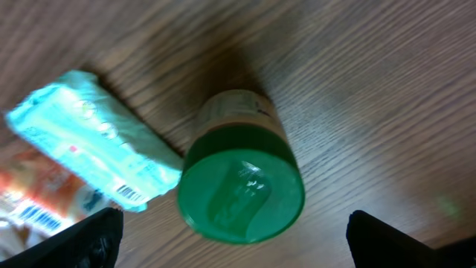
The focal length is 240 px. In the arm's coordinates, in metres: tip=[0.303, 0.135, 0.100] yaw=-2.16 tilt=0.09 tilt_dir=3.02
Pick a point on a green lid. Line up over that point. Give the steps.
Green lid: at (242, 188)
Going straight down, the gripper lands at: (234, 180)
Offset right in the image ≈ 0.005 m
Offset up in the image ≈ -0.005 m
Image right, in the arm's axes = (cos(yaw), sin(yaw)) = (cos(-2.16), sin(-2.16)) = (-0.556, -0.831)
Image up, in the arm's axes = (-sin(yaw), cos(yaw)) = (0.831, -0.556)
Move = offset right × image right + offset up × image up = 0.005 × (-0.556, -0.831) + (-0.005) × (0.831, -0.556) = (-0.007, -0.001) m
Target = tip + move = (0.303, 0.135) + (-0.007, -0.001) = (0.296, 0.134) m
Distance to move = √((-0.007)² + (-0.001)²) = 0.007 m
Already lined up (within 0.02 m)? 0.007 < 0.02, so yes
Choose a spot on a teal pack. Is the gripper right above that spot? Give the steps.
Teal pack: at (71, 120)
Going straight down, the gripper lands at: (234, 180)
Offset right in the image ≈ -0.104 m
Offset up in the image ≈ 0.008 m
Image right, in the arm's axes = (cos(yaw), sin(yaw)) = (cos(-2.16), sin(-2.16)) = (-0.556, -0.831)
Image up, in the arm's axes = (-sin(yaw), cos(yaw)) = (0.831, -0.556)
Move = offset right × image right + offset up × image up = -0.104 × (-0.556, -0.831) + 0.008 × (0.831, -0.556) = (0.064, 0.082) m
Target = tip + move = (0.303, 0.135) + (0.064, 0.082) = (0.367, 0.217) m
Distance to move = √(0.064² + 0.082²) = 0.104 m
Lined up (within 0.02 m)? 0.104 ≥ 0.02, so no
